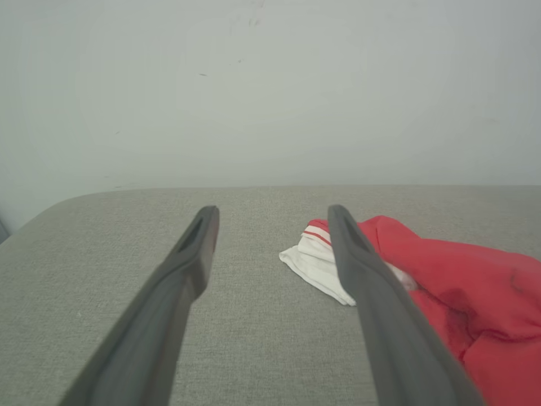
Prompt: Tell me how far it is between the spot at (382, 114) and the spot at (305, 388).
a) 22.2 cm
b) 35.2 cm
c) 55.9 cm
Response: c

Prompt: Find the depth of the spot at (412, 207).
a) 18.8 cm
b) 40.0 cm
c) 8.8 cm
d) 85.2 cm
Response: b

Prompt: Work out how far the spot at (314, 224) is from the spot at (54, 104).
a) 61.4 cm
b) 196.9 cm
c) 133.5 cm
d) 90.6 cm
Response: a

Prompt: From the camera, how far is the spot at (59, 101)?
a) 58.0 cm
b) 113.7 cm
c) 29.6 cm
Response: a

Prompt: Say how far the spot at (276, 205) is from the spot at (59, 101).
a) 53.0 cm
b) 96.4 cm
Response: a

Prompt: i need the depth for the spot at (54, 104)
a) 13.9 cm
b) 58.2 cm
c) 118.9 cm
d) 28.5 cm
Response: b

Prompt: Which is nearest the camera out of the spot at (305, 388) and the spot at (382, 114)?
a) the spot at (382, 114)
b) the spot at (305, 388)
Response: b

